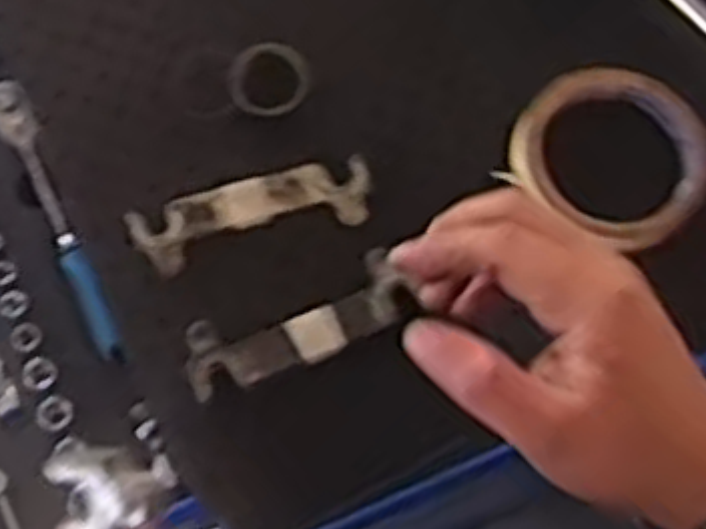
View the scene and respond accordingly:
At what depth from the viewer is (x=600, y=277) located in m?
0.478

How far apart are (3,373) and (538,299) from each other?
0.333 metres

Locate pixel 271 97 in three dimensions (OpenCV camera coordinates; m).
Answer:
(-0.041, -0.085, 0.650)

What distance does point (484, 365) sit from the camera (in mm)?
470

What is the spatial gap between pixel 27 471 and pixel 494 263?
1.032 ft

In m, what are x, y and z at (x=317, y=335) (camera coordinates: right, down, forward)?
(-0.017, 0.033, 0.611)

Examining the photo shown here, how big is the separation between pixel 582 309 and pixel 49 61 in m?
0.328

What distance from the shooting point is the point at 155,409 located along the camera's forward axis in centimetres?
65.9

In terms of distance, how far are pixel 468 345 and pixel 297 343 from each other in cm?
15.4

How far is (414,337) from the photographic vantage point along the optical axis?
0.481 meters

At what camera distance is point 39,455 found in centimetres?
68.1

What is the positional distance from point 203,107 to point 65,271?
5.20 inches

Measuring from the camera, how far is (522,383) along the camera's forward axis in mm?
469

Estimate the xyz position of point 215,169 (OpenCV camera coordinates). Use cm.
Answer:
(-7.0, -4.8, 65.4)

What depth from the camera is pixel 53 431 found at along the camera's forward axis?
2.215ft

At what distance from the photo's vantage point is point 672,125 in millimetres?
673

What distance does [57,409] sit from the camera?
2.216 ft
